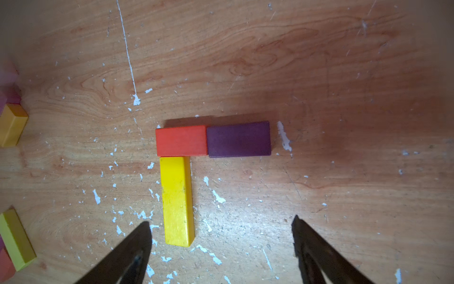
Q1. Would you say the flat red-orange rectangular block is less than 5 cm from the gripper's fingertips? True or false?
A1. False.

